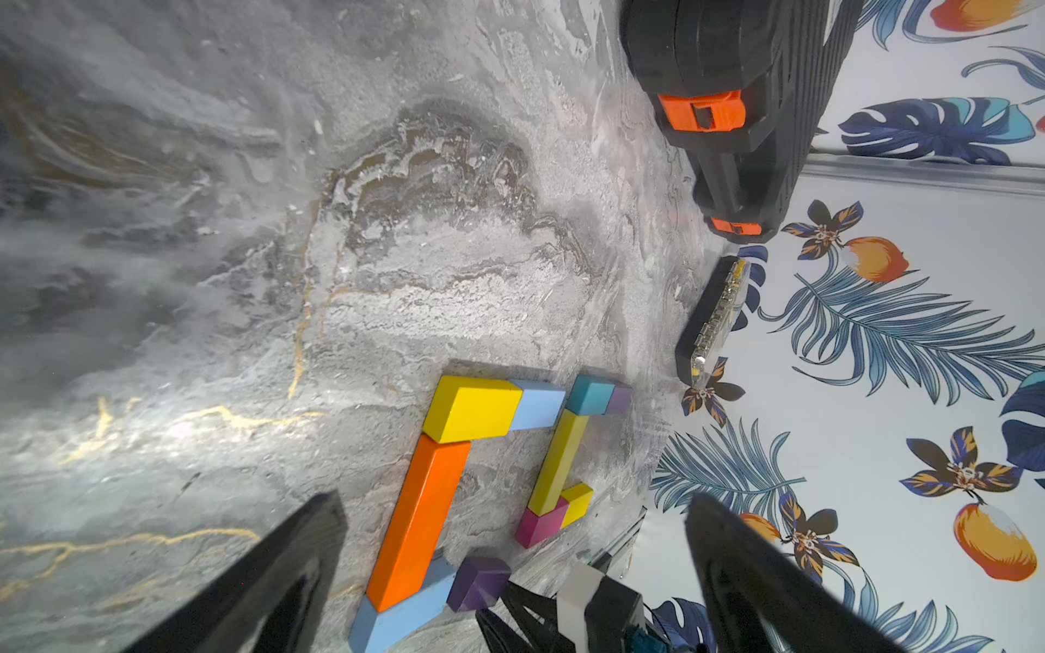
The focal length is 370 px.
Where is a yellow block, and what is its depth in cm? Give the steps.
Position in the image: (473, 404)
Opposite edges: (470, 440), (475, 378)
Size in the image = sqrt((475 - 470)**2 + (440 - 378)**2) = 62 px
Physical size ~ 3.3 cm
Depth = focal length * physical size / size in the image = 370 * 3.3 / 62 = 19.7 cm
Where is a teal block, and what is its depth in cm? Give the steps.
Position in the image: (593, 390)
Opposite edges: (583, 415), (597, 378)
Size in the image = sqrt((597 - 583)**2 + (415 - 378)**2) = 40 px
Physical size ~ 3.3 cm
Depth = focal length * physical size / size in the image = 370 * 3.3 / 40 = 30.5 cm
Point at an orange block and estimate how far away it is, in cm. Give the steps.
Position in the image: (437, 466)
Opposite edges: (386, 609), (445, 444)
Size in the image = sqrt((445 - 386)**2 + (609 - 444)**2) = 175 px
Physical size ~ 9.3 cm
Depth = focal length * physical size / size in the image = 370 * 9.3 / 175 = 19.7 cm
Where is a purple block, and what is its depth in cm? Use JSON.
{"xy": [480, 581], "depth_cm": 26.8}
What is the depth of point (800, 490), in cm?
64.7
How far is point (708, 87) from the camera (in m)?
0.21
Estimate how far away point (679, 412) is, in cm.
74.8
